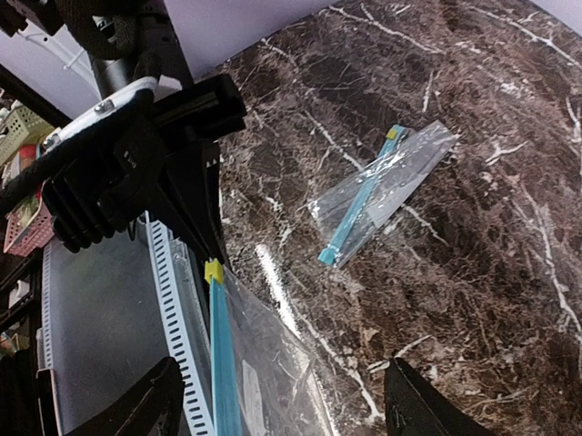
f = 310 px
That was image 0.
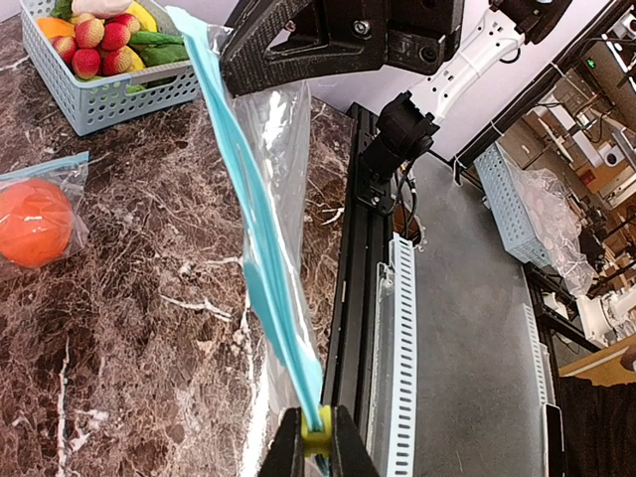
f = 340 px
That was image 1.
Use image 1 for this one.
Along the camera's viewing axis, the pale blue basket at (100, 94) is 0.301 metres out.
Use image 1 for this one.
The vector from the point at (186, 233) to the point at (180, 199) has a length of 0.044 metres.
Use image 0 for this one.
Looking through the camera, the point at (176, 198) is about 0.160 metres away.
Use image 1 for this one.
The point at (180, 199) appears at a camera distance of 0.360 metres.
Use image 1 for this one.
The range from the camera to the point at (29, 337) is 0.209 metres.
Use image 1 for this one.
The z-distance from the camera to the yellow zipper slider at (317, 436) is 0.079 metres.
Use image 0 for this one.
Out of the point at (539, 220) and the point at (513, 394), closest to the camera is the point at (513, 394).
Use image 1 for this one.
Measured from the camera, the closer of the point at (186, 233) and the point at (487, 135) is the point at (186, 233).
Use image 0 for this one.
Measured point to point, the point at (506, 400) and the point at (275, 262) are 0.304 metres apart.
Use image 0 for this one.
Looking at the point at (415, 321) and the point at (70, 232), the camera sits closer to the point at (70, 232).
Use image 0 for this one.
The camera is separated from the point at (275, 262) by 0.371 metres.
